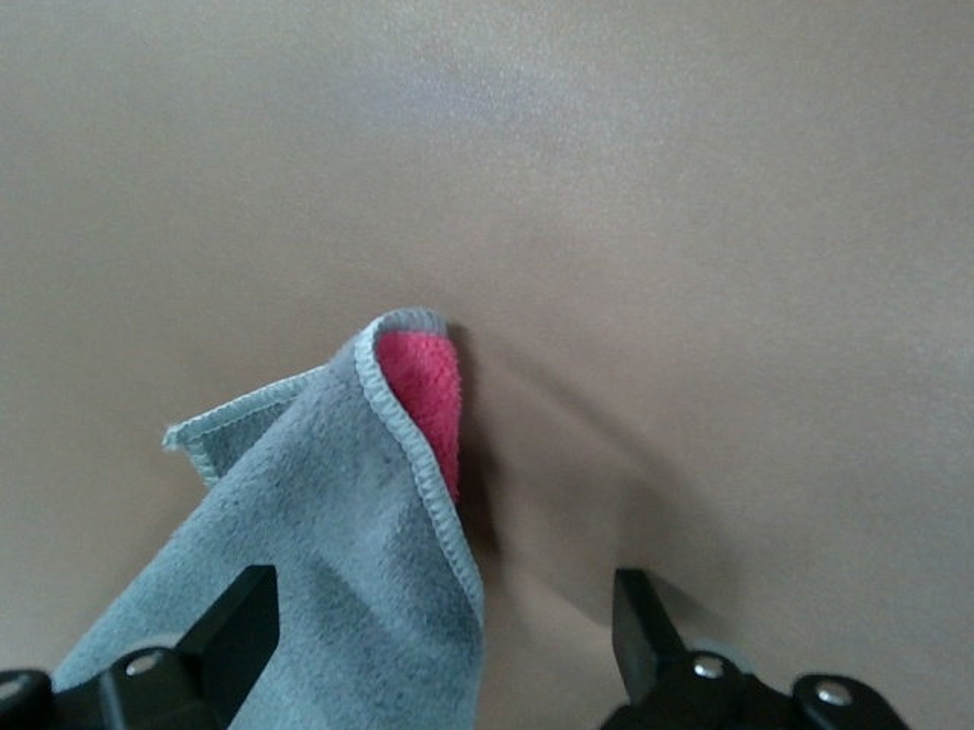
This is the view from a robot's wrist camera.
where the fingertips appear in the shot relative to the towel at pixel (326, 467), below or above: below
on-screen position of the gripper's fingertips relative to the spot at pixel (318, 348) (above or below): below
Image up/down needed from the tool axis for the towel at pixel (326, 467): up
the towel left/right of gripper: left
